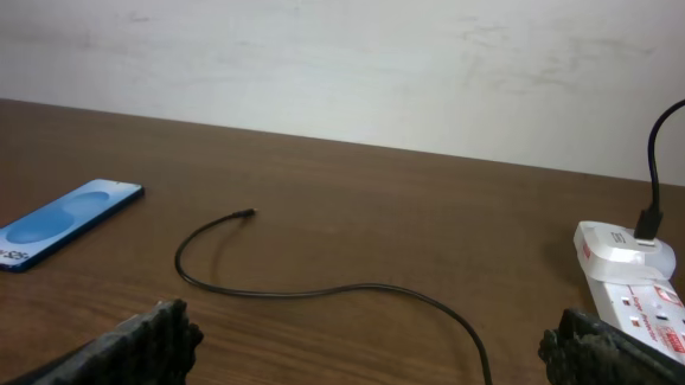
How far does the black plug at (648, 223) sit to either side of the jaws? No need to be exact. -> Should be 23 cm right.
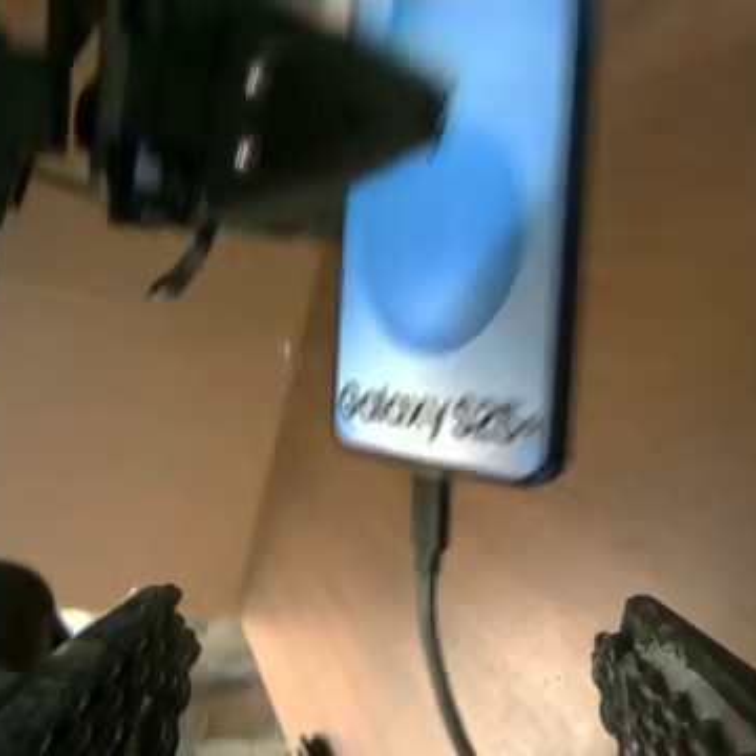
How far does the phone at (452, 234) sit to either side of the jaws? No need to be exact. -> Should be 1 cm right.
